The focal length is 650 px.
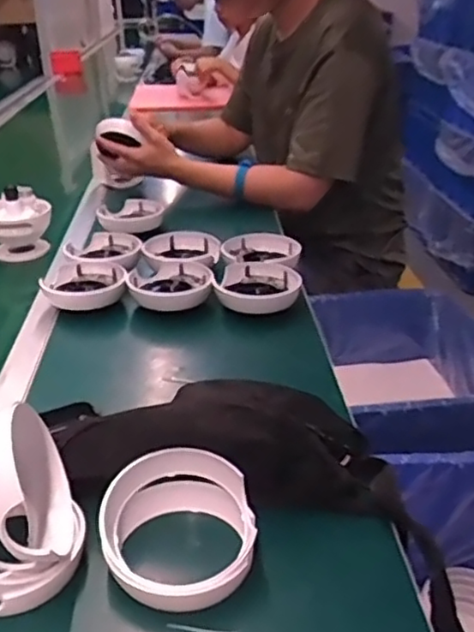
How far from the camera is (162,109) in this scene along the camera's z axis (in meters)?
2.74

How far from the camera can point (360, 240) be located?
4.660ft

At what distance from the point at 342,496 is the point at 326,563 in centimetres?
5.8

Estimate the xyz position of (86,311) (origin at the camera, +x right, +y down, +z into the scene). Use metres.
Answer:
(-0.207, -0.006, 0.886)

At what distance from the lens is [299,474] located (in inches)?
21.07

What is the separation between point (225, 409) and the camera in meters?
0.52

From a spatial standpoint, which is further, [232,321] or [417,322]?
[417,322]

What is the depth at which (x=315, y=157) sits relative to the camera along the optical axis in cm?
122.7

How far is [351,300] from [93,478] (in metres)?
0.93

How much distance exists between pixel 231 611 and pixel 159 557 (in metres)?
0.09

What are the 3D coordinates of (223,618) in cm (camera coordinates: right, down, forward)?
(-1.0, 21.6, 45.0)

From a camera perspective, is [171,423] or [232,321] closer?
[171,423]

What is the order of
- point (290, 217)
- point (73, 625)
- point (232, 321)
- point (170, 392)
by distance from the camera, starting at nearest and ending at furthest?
point (73, 625) → point (170, 392) → point (232, 321) → point (290, 217)

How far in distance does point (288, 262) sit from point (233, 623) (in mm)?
574

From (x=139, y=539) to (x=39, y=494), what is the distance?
3.62 inches

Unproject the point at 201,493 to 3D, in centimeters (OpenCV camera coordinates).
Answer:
(-3.0, 14.9, 53.4)

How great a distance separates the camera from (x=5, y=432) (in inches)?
16.91

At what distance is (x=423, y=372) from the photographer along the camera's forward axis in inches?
58.45

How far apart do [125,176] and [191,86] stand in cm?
132.2

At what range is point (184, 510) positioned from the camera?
53.7cm

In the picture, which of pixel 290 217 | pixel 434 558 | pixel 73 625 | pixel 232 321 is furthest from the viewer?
pixel 290 217

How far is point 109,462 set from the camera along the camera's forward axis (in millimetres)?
527

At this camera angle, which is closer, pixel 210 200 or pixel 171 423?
pixel 171 423
